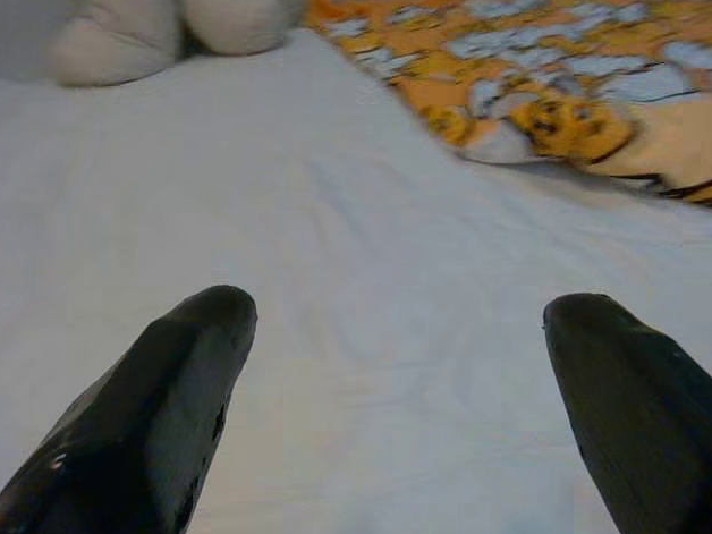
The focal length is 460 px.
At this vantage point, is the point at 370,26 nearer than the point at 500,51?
No

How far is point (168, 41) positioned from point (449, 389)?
0.958 m

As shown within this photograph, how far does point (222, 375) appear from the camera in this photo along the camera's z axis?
86 mm

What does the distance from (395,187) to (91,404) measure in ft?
1.463

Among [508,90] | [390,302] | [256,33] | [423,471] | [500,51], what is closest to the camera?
[423,471]

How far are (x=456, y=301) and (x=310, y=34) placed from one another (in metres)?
0.875

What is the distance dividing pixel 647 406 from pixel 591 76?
69.6 centimetres

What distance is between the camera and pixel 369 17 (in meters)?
1.035

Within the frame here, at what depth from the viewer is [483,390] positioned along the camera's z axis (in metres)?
0.287

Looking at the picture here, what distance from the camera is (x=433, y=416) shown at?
0.276 meters

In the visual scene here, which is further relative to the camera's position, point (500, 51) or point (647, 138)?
point (500, 51)

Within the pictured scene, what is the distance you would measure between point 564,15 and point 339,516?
1.033m

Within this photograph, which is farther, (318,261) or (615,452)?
(318,261)

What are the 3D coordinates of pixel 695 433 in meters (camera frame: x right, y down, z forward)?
(0.044, 0.021, 0.058)

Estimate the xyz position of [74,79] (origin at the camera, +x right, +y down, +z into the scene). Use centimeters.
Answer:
(-55.2, -36.6, 89.9)

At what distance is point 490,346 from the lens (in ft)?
1.024

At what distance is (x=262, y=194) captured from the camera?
1.664ft

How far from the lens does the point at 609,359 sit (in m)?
0.076

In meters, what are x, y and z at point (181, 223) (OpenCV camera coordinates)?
(-0.181, -0.045, 0.480)

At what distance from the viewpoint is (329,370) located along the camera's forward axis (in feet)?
1.015

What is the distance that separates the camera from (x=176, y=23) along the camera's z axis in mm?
942

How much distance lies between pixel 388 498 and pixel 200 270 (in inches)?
10.33

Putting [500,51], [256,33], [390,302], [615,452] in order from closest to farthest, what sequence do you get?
1. [615,452]
2. [390,302]
3. [500,51]
4. [256,33]
